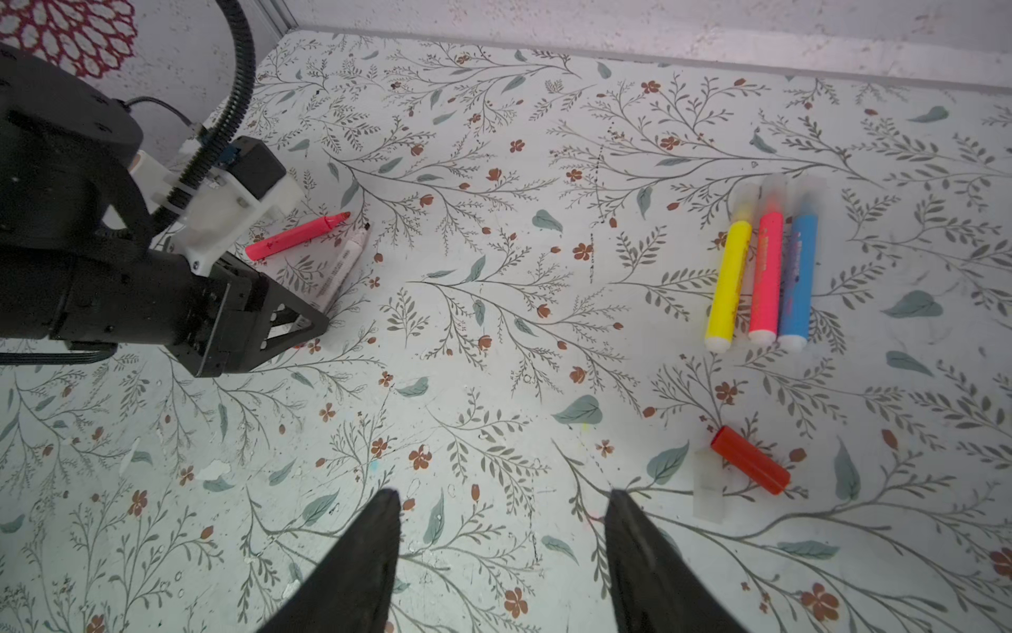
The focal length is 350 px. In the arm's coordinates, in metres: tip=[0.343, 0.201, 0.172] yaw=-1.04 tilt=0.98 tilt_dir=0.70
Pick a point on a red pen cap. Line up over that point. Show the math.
Red pen cap: pixel (750, 459)
Going straight down, the gripper lands at: (556, 509)
Error right in the picture: about 0.116 m
Error up in the picture: about 0.024 m
Picture right, in the arm's axes = (cos(yaw), sin(yaw)) = (cos(-1.04), sin(-1.04)) = (0.506, -0.862)
Picture up, in the arm's axes = (-sin(yaw), cos(yaw)) = (0.862, 0.506)
Move = error right * picture right + error up * picture up = 0.116 * (0.506, -0.862) + 0.024 * (0.862, 0.506) = (0.079, -0.088) m
New position = tip + move = (0.343, 0.201) + (0.079, -0.088) = (0.422, 0.113) m
Length of the move = sqrt(0.079^2 + (-0.088)^2) = 0.118 m
Lined up already (within 0.02 m)? 0.118 >= 0.02, so no
